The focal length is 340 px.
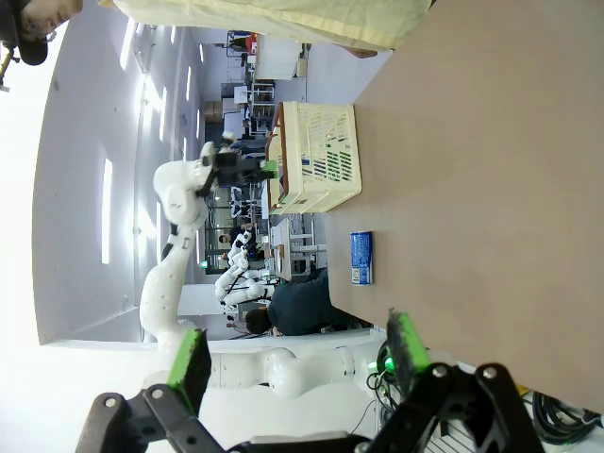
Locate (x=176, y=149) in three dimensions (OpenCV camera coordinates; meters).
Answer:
(-1.907, -1.250, 4.789)

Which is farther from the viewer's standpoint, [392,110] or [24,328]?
[24,328]

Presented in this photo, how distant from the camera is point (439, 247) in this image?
1.799ft

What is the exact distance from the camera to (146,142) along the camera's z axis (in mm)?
3924

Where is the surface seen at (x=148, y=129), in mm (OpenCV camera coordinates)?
(-1979, -1321, 3937)

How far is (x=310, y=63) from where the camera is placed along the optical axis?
15.012ft

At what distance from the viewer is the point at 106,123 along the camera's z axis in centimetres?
286.4

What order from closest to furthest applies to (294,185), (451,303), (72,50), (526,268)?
(526,268) → (451,303) → (294,185) → (72,50)

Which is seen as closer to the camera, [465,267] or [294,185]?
[465,267]

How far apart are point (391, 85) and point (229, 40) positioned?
5537 millimetres

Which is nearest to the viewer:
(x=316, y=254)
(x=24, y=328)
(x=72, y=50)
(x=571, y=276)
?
(x=571, y=276)

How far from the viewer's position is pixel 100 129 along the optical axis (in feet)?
9.054

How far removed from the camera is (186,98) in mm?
4930

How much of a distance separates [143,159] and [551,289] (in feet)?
14.133

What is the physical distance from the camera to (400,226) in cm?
68.4

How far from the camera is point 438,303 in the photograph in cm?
55.1

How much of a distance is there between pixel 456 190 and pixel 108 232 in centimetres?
325.2

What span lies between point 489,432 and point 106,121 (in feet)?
11.893

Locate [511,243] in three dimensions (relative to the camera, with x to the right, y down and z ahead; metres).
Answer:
(0.267, 0.015, 0.379)

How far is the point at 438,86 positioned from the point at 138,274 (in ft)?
12.798

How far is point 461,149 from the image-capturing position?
0.470 m

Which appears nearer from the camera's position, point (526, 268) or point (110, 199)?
point (526, 268)

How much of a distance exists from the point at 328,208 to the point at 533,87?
84.6cm
